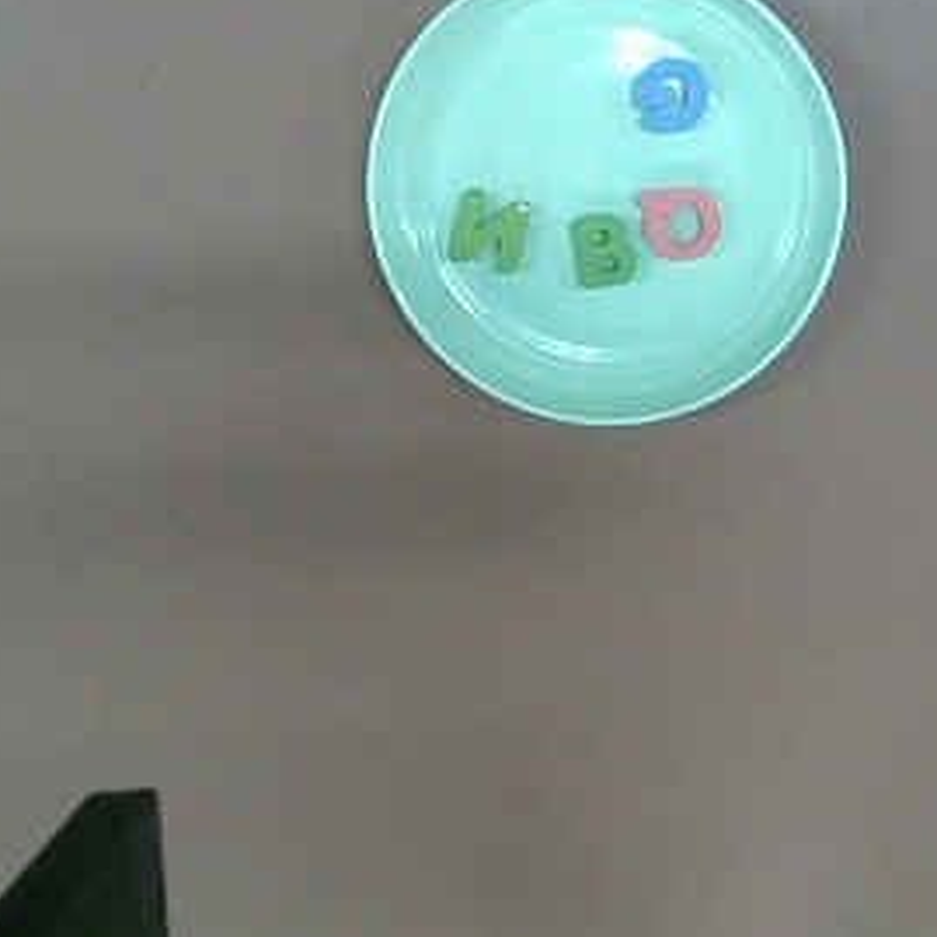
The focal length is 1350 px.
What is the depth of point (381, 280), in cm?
58.9
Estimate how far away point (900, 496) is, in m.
0.601
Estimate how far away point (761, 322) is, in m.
0.574
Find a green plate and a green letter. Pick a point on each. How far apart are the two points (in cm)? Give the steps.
Green plate: at (607, 141), depth ≈ 57.3 cm
Green letter: at (482, 228), depth ≈ 57.9 cm
Offset in the image plane ≈ 6.5 cm
Depth offset = 57.9 - 57.3 = 0.6 cm
Straight-line distance = √(offset in the image plane² + depth offset²) = √(6.5² + 0.6²) = 6.5 cm
